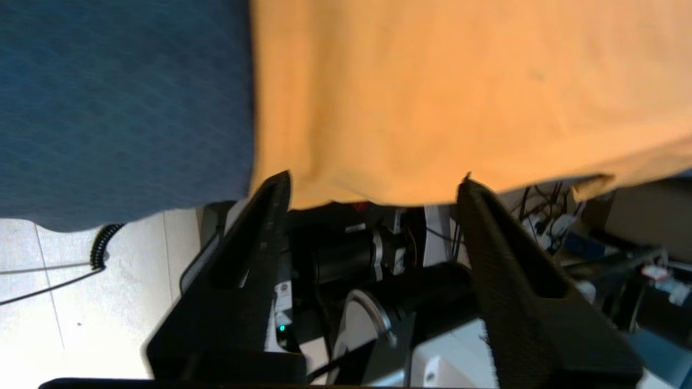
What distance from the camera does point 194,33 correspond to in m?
0.131

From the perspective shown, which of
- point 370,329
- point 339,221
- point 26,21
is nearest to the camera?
point 26,21

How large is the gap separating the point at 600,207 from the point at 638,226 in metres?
0.131

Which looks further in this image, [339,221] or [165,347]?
[339,221]

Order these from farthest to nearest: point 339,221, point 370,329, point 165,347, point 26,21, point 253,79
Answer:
point 339,221
point 370,329
point 253,79
point 26,21
point 165,347

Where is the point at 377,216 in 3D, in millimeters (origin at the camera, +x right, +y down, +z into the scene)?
(58, 33, 669)

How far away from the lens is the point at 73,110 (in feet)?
0.423

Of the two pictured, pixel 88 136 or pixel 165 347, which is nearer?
pixel 165 347

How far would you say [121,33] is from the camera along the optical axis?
121mm

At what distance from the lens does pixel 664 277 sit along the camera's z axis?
1.671 feet

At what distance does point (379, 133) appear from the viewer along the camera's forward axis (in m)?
0.185

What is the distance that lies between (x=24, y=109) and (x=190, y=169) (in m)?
0.063

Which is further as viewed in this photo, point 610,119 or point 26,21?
point 610,119

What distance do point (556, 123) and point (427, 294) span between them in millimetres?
260

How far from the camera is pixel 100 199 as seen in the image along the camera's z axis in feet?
0.540

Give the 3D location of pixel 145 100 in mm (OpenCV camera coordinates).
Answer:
(-79, -39, 137)

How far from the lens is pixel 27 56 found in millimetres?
114

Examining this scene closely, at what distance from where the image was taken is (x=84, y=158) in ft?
0.470

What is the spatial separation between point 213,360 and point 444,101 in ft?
0.580

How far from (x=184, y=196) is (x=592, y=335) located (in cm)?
17.9

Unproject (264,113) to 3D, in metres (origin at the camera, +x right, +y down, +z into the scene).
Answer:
(-0.036, -0.037, 0.154)

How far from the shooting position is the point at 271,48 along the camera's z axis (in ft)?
0.456

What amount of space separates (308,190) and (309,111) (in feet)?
0.163
